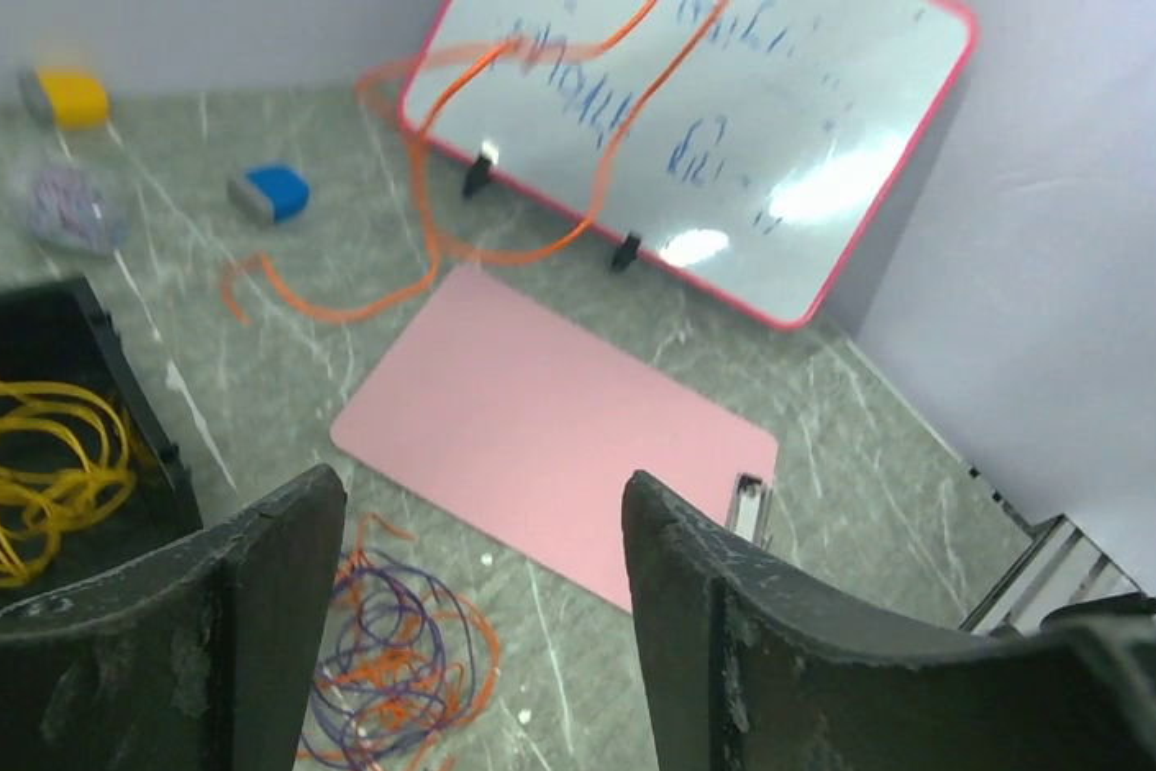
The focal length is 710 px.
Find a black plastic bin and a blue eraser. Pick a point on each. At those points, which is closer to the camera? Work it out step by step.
Black plastic bin: pixel (22, 335), depth ~ 37.3 cm
Blue eraser: pixel (268, 192), depth ~ 53.8 cm
Compare the depths: 37.3 < 53.8
Answer: black plastic bin
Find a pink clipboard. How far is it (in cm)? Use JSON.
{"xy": [509, 417], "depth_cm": 51.7}
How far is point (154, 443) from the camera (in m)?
0.335
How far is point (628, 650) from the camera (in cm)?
44.4
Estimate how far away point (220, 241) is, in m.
0.524
